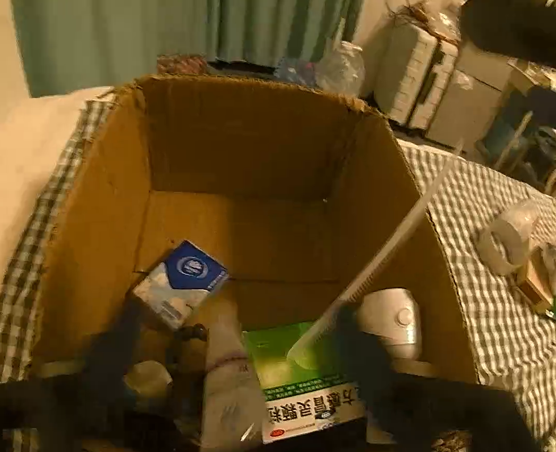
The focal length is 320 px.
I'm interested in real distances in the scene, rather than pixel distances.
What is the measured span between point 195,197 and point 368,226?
0.600 ft

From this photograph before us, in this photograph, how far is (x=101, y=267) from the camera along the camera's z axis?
0.192m

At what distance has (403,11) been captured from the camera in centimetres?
148.5

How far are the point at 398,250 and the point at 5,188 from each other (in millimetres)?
428

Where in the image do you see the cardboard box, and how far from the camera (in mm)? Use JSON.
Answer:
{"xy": [249, 157], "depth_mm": 306}

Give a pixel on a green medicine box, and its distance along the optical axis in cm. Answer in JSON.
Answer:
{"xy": [301, 381], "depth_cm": 18.2}

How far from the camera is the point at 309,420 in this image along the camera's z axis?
0.168 metres

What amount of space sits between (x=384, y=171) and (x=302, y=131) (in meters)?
0.083

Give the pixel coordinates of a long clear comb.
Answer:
(373, 266)

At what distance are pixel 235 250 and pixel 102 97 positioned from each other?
0.331 metres

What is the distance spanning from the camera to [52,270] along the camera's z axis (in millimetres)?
126

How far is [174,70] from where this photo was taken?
131.6 cm

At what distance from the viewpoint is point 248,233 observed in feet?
1.068

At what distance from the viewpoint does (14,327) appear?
8.14 inches

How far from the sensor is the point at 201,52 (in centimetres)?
173.6

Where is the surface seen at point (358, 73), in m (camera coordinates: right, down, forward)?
(0.409, -0.733, 1.398)

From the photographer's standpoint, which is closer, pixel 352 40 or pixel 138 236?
pixel 138 236

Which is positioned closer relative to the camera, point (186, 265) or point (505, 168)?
point (186, 265)

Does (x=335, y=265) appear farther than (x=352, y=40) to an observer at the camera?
No

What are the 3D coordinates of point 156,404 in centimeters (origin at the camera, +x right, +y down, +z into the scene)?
(-7.8, 12.2, 18.0)
